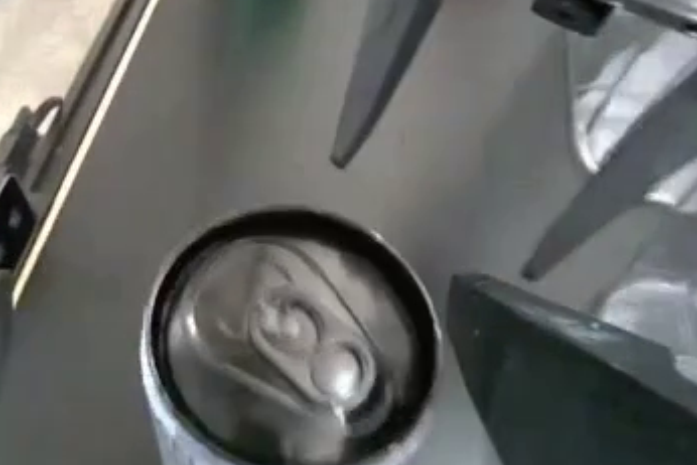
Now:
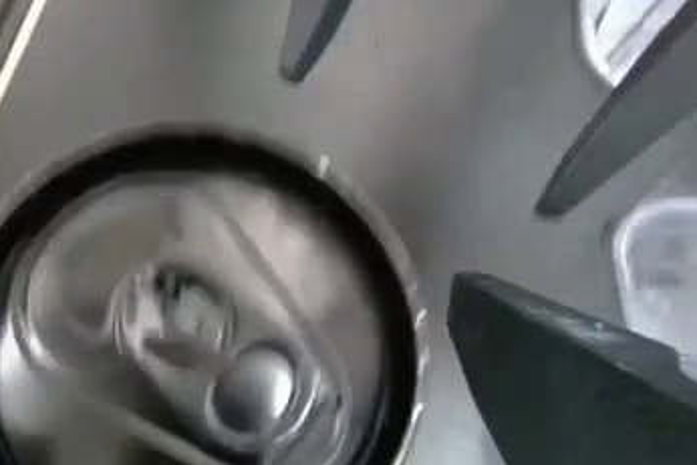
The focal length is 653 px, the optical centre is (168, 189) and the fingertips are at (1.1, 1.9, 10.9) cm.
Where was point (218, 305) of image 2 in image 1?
[312, 320]
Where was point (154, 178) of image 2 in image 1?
[268, 239]
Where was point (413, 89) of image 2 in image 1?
[430, 175]
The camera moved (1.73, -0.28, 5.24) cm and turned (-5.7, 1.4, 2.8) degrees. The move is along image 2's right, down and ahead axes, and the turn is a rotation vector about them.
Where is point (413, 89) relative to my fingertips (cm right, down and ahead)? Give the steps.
Same point in image 1: (430, 175)
Lens distortion: small
Corrected for the turn = (430, 175) rotated by (5.7, -1.4, -2.8) degrees = (411, 98)
Shift in y = 98 − 89 = 9 px, too small to triangulate
Depth by eye ≈ 28.5 cm
Right of the camera = (x − centre x) × depth ÷ focal length = (413 − 168) × 28.5 ÷ 653 = 10.7 cm
Down from the camera = (y − centre y) × depth ÷ focal length = (89 − 189) × 28.5 ÷ 653 = -4.4 cm
Offset = (right, down, depth) − fingertips = (10.7, -4.4, 28.5) − (1.1, 1.9, 10.9) = (9.6, -6.3, 17.6) cm
Would the fingertips close on that exact spot? no
